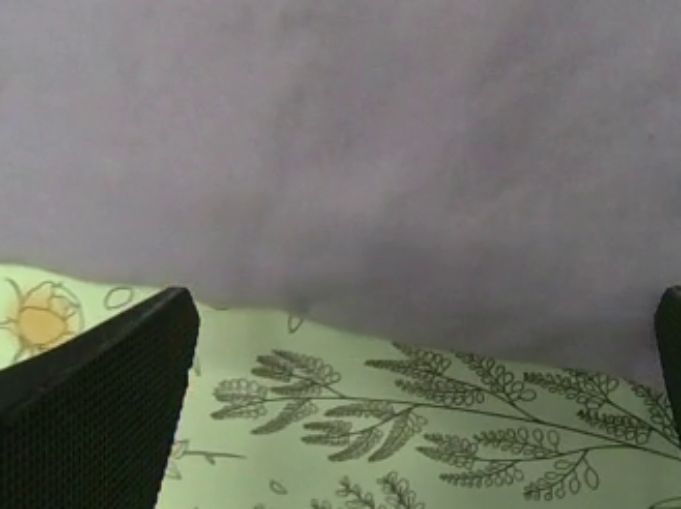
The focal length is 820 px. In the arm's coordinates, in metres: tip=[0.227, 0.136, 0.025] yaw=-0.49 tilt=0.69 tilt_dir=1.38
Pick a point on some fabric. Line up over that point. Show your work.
Fabric: at (427, 19)
Spot straight below the gripper: (444, 280)
Gap right in the picture ≈ -0.004 m
Gap up in the picture ≈ 0.051 m
Picture right, in the arm's axes = (cos(yaw), sin(yaw)) = (cos(-0.49), sin(-0.49)) = (0.882, -0.471)
Picture up, in the arm's axes = (-sin(yaw), cos(yaw)) = (0.471, 0.882)
Move = gap right × picture right + gap up × picture up = -0.004 × (0.882, -0.471) + 0.051 × (0.471, 0.882) = (0.020, 0.047) m
Target = tip + move = (0.227, 0.136) + (0.020, 0.047) = (0.247, 0.183) m
Length of the move = √(0.020² + 0.047²) = 0.051 m
Lined up already (within 0.02 m)? 0.051 ≥ 0.02, so no
